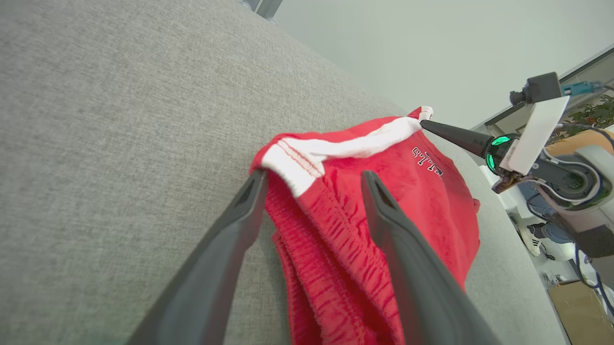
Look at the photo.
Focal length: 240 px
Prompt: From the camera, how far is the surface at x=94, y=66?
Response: 4.5 inches

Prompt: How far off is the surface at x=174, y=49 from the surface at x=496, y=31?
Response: 33.7 inches

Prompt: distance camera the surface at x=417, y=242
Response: 2.7 inches

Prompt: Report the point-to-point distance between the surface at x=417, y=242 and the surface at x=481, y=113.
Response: 45.0 inches

